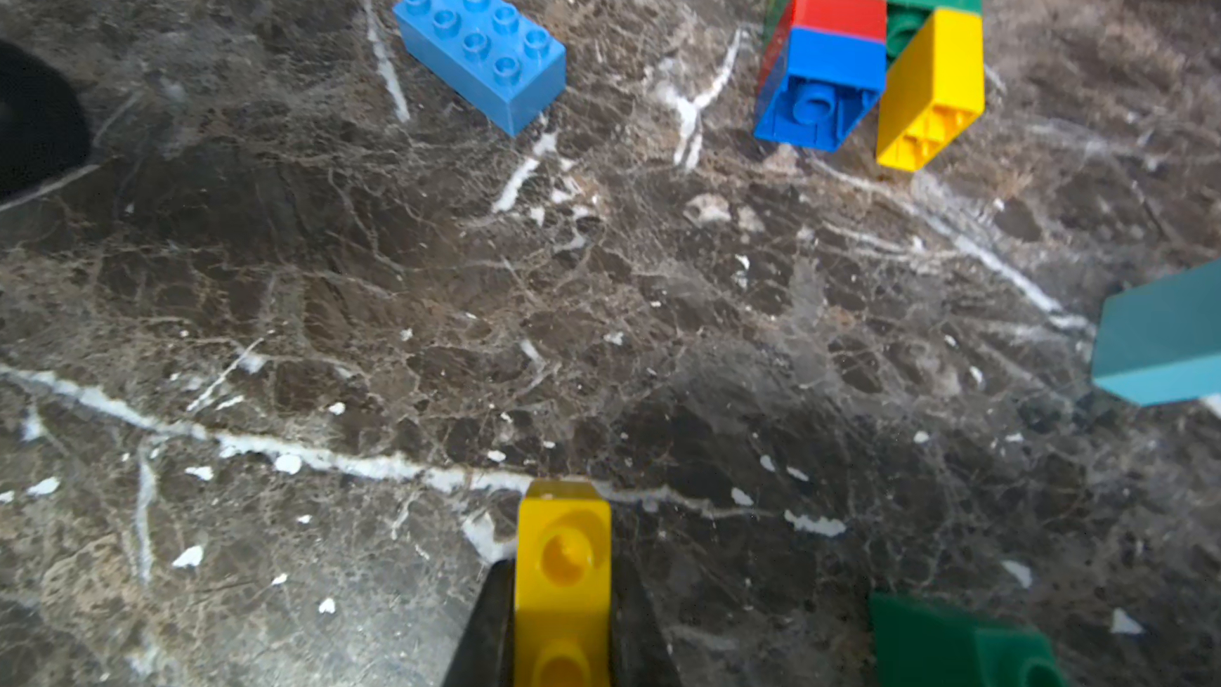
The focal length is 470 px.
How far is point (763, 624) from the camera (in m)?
0.135
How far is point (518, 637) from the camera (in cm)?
7.2
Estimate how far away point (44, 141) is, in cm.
8.3
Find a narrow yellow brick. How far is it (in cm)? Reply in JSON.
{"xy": [563, 553], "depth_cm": 7.8}
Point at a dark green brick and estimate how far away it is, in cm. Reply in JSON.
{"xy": [960, 661], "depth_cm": 10.4}
